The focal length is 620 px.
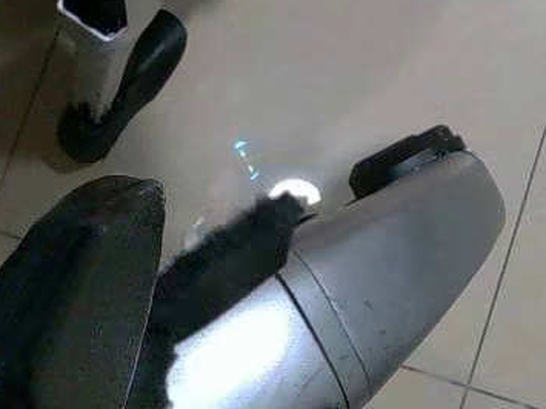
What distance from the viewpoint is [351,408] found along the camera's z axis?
23.8 centimetres

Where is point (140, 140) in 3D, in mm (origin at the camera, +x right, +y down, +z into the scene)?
(-141, -69, 682)

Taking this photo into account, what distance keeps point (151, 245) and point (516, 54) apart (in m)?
0.66

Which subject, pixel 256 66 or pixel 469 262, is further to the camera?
pixel 256 66

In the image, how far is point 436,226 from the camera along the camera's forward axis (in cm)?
29.8

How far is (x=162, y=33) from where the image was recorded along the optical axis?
26.03 inches

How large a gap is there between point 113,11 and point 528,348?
536 mm

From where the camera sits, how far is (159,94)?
681 millimetres

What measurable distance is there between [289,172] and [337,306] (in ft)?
1.44

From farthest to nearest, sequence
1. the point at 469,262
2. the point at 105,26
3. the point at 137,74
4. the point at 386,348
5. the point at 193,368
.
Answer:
the point at 137,74
the point at 105,26
the point at 469,262
the point at 386,348
the point at 193,368

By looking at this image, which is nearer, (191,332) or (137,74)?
(191,332)

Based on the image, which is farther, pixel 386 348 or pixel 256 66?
pixel 256 66

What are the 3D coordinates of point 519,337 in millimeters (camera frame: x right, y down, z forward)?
(265, 143, 673)

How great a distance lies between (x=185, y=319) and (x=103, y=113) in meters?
0.47

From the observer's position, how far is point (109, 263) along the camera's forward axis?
8.1 centimetres

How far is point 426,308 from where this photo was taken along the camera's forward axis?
274 mm

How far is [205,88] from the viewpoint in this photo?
676mm

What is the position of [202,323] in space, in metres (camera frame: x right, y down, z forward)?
(-0.023, 0.039, 0.217)

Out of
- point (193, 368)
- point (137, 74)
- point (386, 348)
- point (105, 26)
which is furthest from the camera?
point (137, 74)

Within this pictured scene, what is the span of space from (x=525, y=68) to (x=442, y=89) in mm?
99

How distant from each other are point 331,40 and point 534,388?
434 millimetres

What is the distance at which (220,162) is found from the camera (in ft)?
2.23

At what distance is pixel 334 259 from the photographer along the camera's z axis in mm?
248
